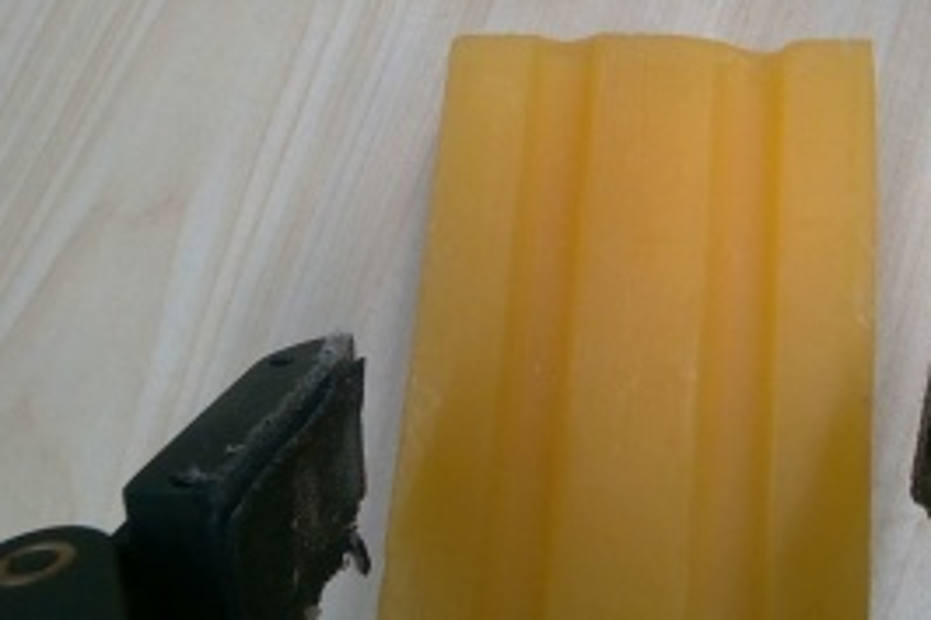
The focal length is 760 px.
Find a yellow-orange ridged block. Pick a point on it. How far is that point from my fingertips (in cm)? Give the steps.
Where the fingertips would meet: pixel (639, 383), depth ~ 11.4 cm
Yellow-orange ridged block: pixel (638, 387), depth ~ 11.3 cm
Forward = object depth - fingertip depth = 11.3 - 11.4 = -0.1 cm
Right of the fingertips ~ 0.0 cm
Down from the fingertips ~ 0.0 cm
Straight-line distance = sqrt(forward**2 + right**2 + down**2) = sqrt((-0.1)**2 + 0.0**2 + 0.0**2) = 0.1 cm
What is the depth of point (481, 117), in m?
0.125
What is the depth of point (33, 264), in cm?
16.4
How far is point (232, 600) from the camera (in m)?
0.066
